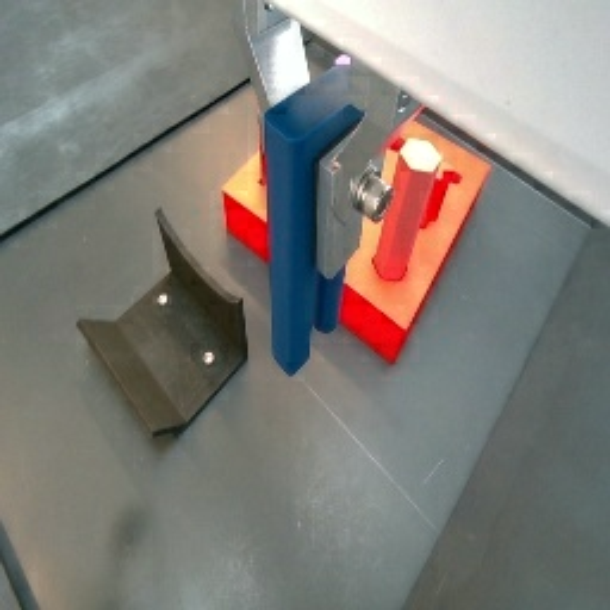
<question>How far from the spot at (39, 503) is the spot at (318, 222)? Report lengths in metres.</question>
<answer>0.319 m</answer>
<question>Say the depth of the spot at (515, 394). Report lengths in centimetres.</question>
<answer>35.5 cm</answer>
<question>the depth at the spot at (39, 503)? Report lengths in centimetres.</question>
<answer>30.6 cm</answer>
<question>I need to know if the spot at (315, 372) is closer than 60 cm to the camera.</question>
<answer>yes</answer>
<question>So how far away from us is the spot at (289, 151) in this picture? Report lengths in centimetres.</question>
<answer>11.1 cm</answer>
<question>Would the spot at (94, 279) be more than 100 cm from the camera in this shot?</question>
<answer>no</answer>
